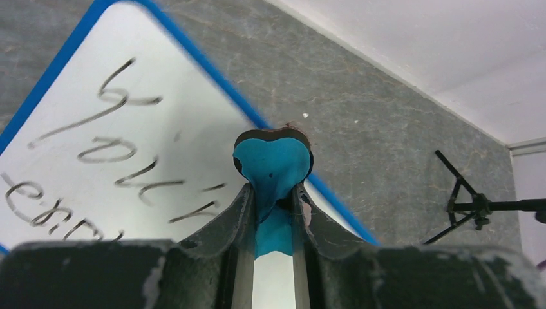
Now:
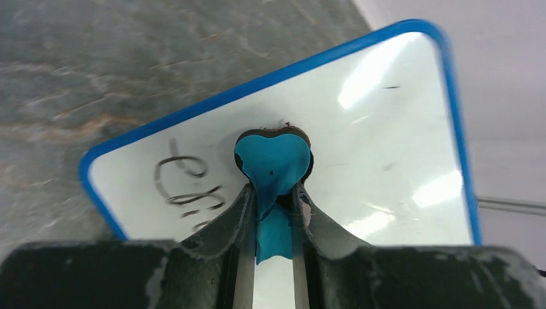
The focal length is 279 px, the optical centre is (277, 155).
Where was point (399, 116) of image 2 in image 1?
[174, 68]
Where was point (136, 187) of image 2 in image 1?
[17, 192]
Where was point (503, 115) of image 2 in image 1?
[469, 48]
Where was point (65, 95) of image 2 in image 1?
out of view
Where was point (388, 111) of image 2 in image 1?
[163, 66]
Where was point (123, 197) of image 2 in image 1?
[11, 204]
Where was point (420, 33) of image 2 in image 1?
out of view
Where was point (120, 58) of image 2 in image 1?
[12, 100]
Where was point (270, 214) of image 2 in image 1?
on the gripper
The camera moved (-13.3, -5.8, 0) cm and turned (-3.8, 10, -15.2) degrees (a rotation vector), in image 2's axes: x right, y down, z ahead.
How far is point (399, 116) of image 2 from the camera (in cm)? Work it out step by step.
Match in image 1: (174, 68)
Lens distortion: small
With the camera's turn undone = (174, 68) rotated by (3.8, -10, 15.2) degrees = (144, 6)
Parallax in x = 144 - 399 = -255 px
Pixels from centre = 144 - 277 = -133 px
Depth = (focal length * move right - pixels from centre * move ahead) / parallax = (279 * (-13.3) - (-133) * 0) / (-255) = (-3710.7 - 0) / (-255) = -3710.7 / (-255) = 14.6 cm
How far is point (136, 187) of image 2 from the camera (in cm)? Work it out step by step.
Match in image 1: (17, 192)
Lens distortion: small
With the camera's turn undone = (17, 192) rotated by (3.8, -10, 15.2) degrees = (-91, 88)
Parallax in x = -91 - 136 = -227 px
Pixels from centre = -91 - 277 = -368 px
Depth = (focal length * move right - pixels from centre * move ahead) / parallax = (279 * (-13.3) - (-368) * 0) / (-227) = (-3710.7 - 0) / (-227) = -3710.7 / (-227) = 16.3 cm
